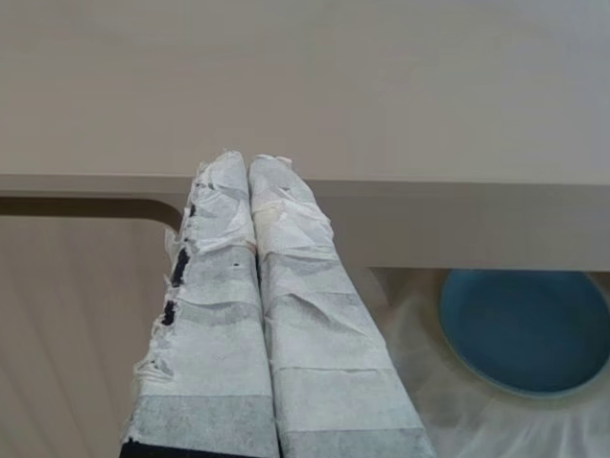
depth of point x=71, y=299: 0.41 m
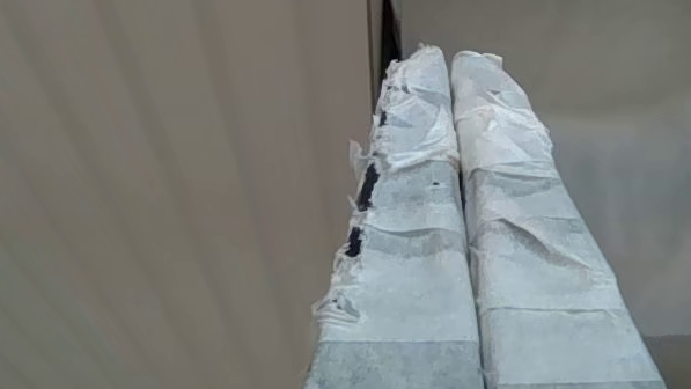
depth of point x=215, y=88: 0.35 m
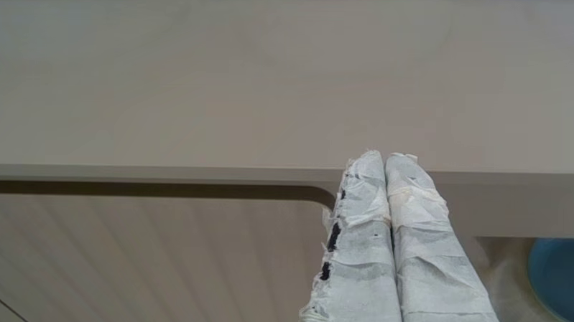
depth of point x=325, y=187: 0.35 m
